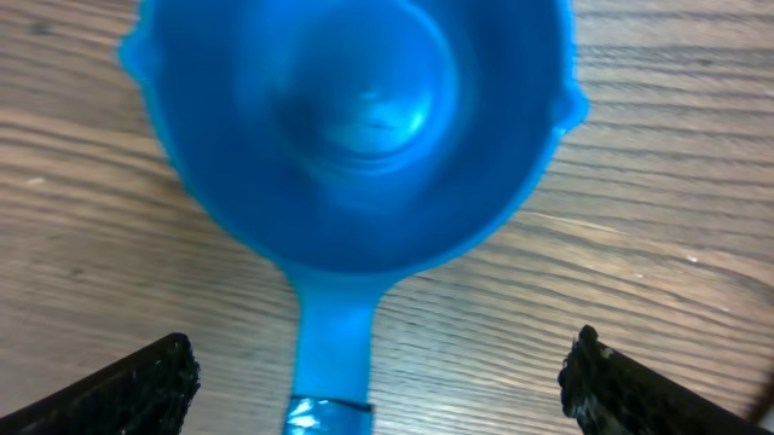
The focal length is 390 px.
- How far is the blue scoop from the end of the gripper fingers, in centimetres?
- 7.4 centimetres.
